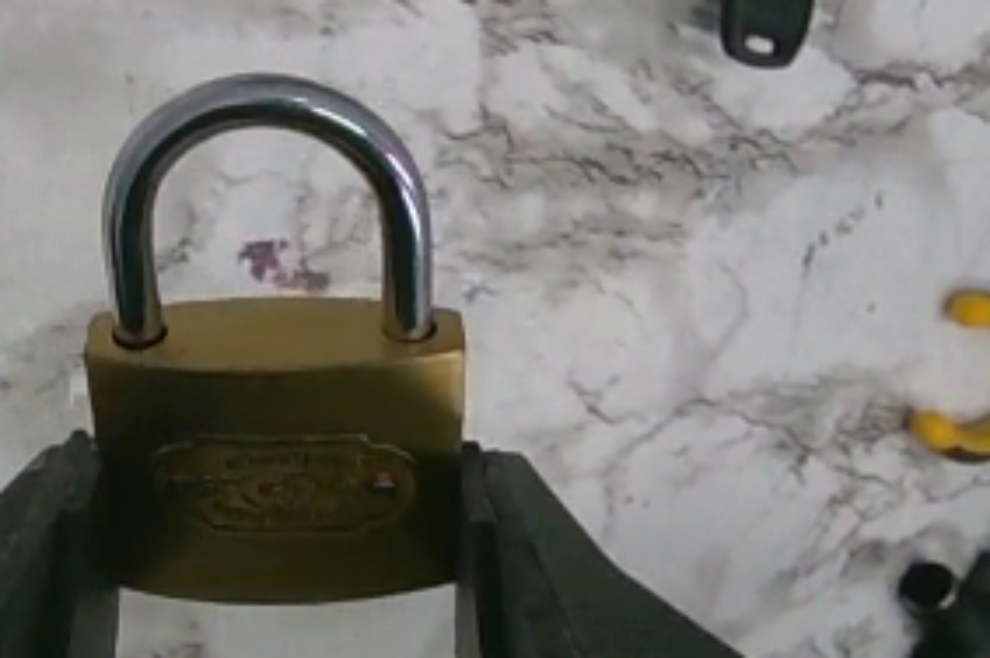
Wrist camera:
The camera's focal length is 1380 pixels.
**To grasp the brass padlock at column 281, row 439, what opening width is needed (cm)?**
3.7

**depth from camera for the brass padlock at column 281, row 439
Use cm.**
13.6

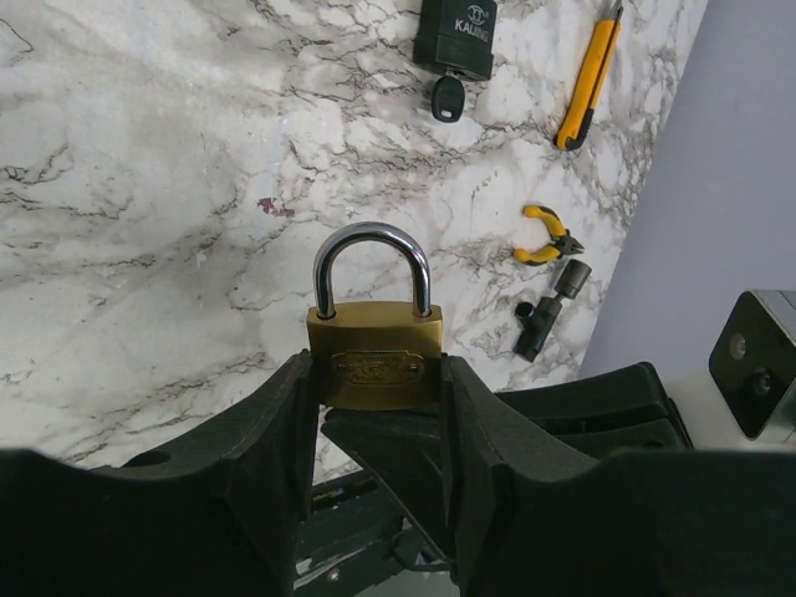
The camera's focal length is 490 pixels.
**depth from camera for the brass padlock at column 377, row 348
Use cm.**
13.2

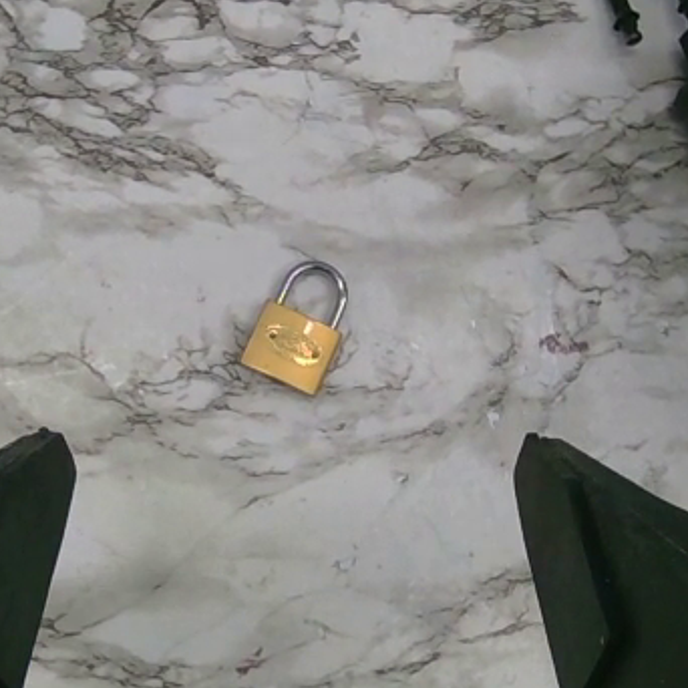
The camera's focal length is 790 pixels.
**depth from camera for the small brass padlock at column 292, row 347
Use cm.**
34.2

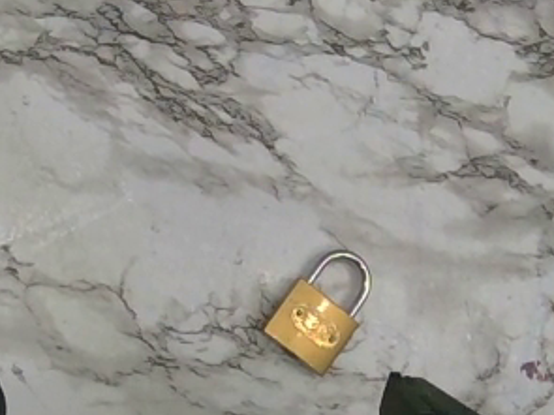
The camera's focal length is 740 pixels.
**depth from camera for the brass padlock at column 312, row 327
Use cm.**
34.0

